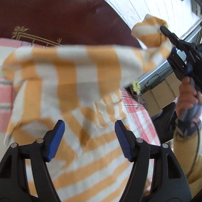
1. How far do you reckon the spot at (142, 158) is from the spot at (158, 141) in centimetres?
~52.2 cm.
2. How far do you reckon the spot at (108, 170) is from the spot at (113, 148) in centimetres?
~5.7 cm.
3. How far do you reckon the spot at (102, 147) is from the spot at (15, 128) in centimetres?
~17.0 cm.
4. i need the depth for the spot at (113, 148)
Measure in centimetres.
~21.1 cm.
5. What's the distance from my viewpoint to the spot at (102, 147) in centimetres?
~19.0 cm.
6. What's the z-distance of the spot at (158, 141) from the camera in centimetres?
~44.5 cm.
